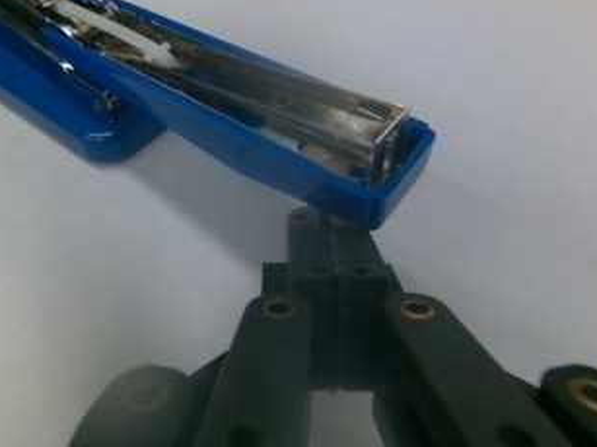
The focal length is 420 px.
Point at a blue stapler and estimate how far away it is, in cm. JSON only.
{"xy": [113, 74], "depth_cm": 11.6}
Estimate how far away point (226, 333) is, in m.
0.11
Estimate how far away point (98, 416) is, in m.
0.05
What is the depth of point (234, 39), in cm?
17.4
